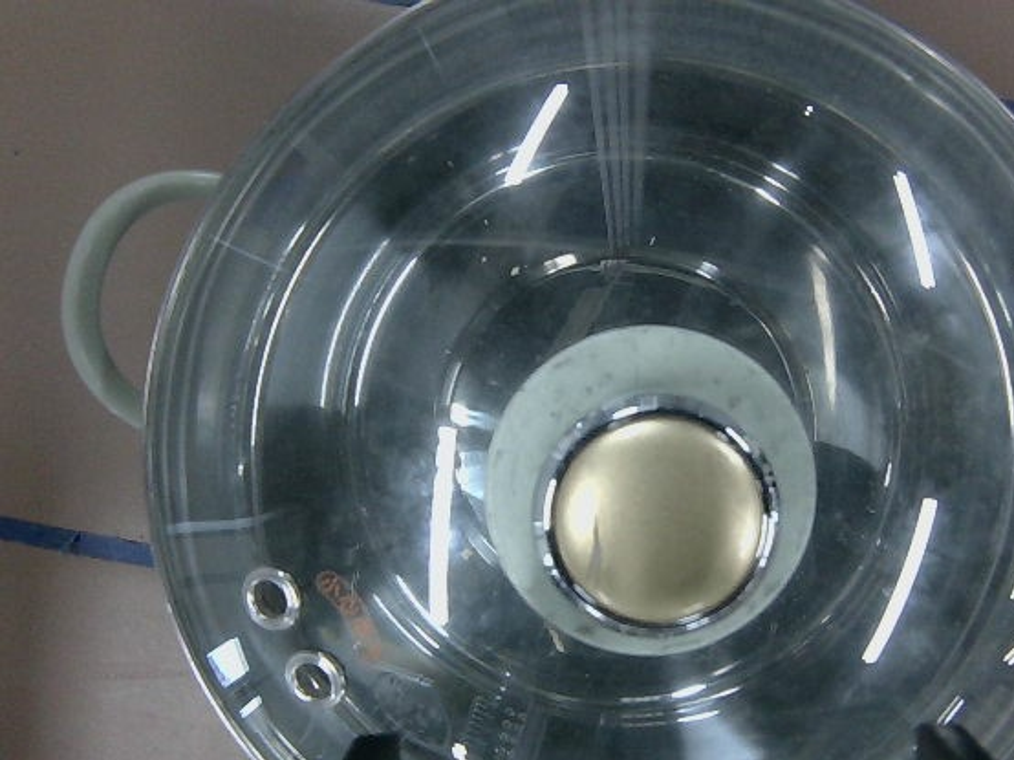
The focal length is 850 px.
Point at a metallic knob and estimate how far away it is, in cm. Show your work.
Pixel: (658, 521)
Endpoints: (574, 456), (745, 581)
Size in the image = sqrt((745 - 574)^2 + (581 - 456)^2) = 212 px
Physical size ≈ 3.8 cm
Depth = focal length * physical size / size in the image = 850 * 3.8 / 212 = 15.2 cm
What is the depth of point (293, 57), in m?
0.328
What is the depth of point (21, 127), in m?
0.332
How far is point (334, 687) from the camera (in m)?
0.214
